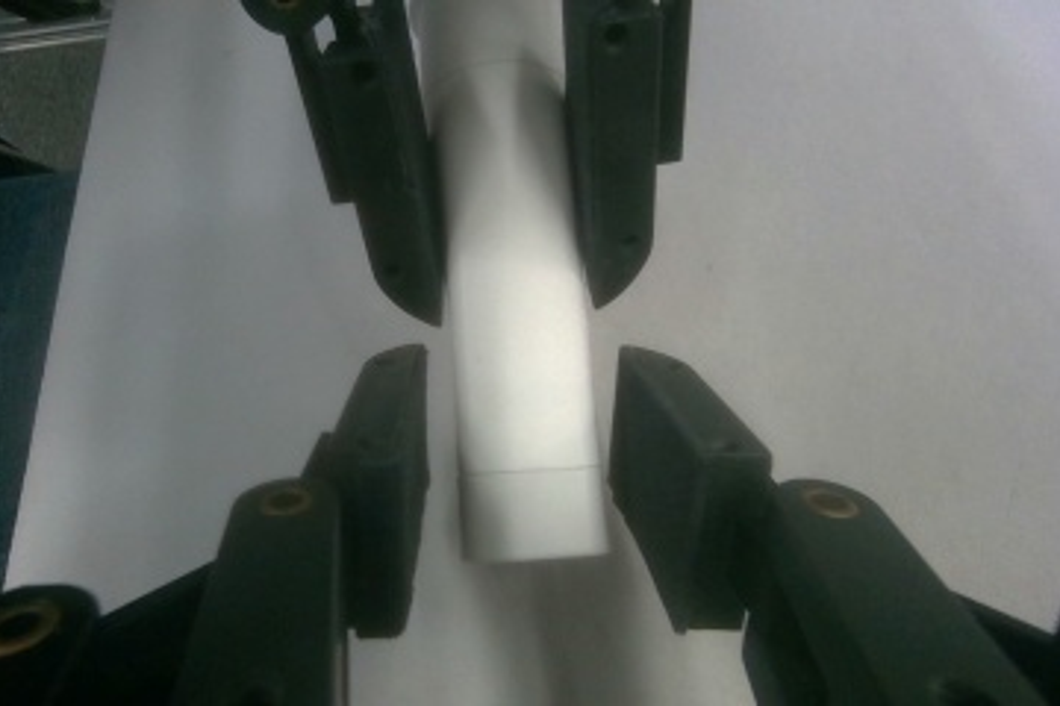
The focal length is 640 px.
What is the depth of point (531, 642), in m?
0.109
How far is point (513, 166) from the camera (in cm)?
9.1
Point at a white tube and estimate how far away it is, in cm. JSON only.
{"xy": [531, 504], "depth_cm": 8.3}
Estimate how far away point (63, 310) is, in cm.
14.2
